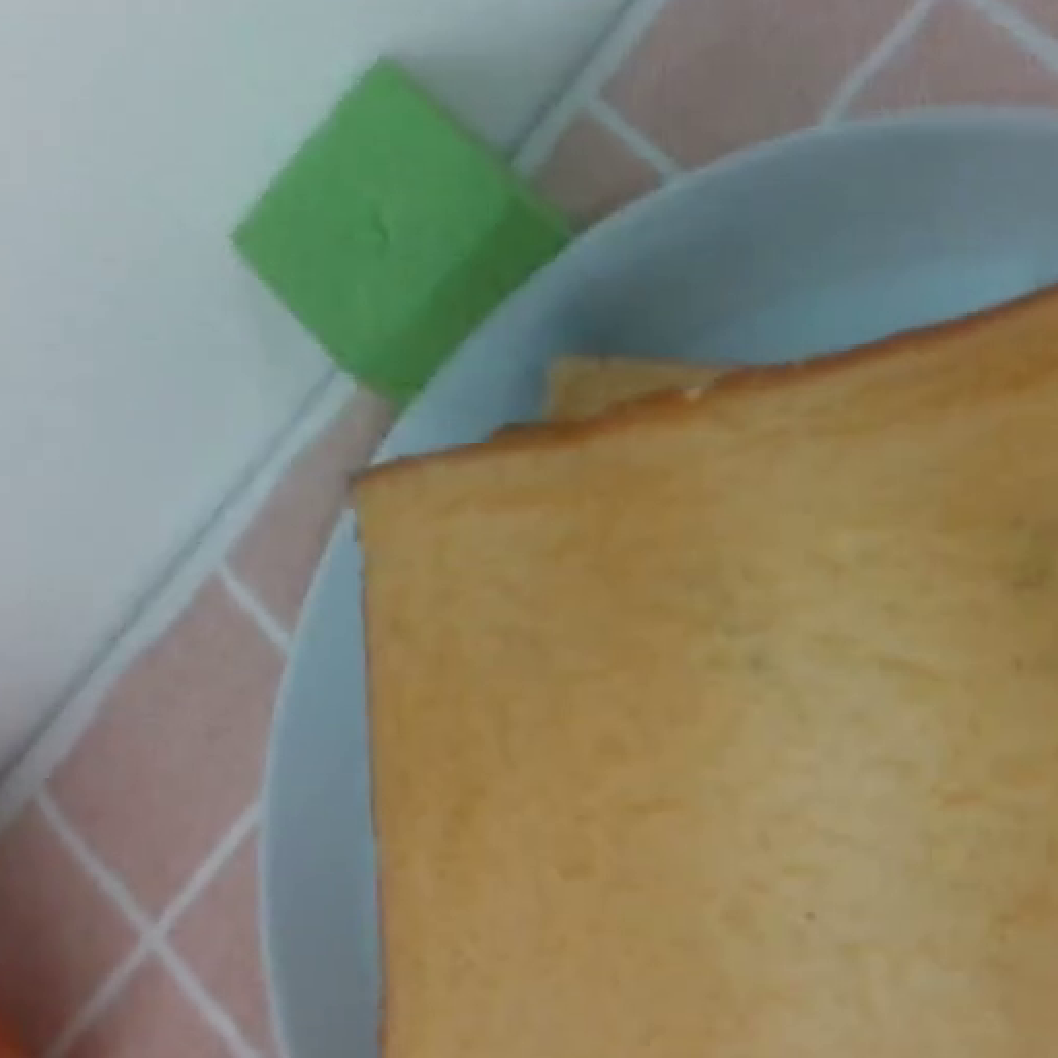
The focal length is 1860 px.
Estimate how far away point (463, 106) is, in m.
0.303
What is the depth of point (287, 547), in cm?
32.5
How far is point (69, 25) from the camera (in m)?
0.245
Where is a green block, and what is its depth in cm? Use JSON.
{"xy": [397, 234], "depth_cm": 28.0}
